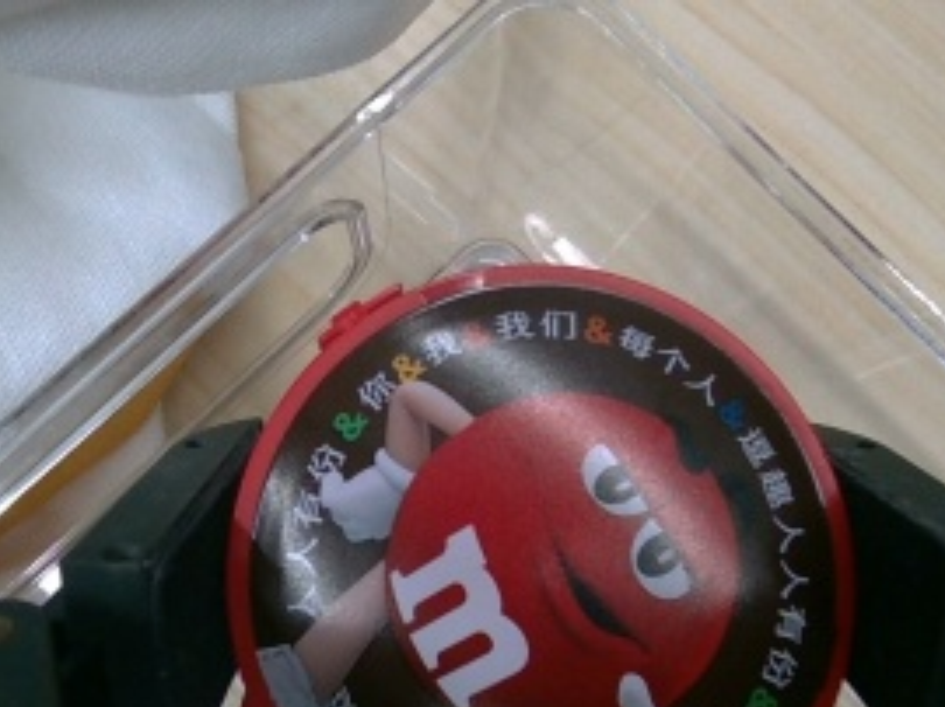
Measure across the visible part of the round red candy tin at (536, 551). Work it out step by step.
True span: about 6.0 cm
Edges: (232, 551), (848, 551)
Span in pixels = 848 - 232 = 616 px
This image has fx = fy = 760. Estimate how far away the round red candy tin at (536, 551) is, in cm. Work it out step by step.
Depth = focal length * true span / span in pixels = 760 * 6.0 / 616 = 7.4 cm
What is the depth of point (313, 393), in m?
0.075
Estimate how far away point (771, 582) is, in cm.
7.3
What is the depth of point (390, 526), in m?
0.073
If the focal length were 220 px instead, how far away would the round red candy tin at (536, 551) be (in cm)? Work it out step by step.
Depth = focal length * true span / span in pixels = 220 * 6.0 / 616 = 2.1 cm
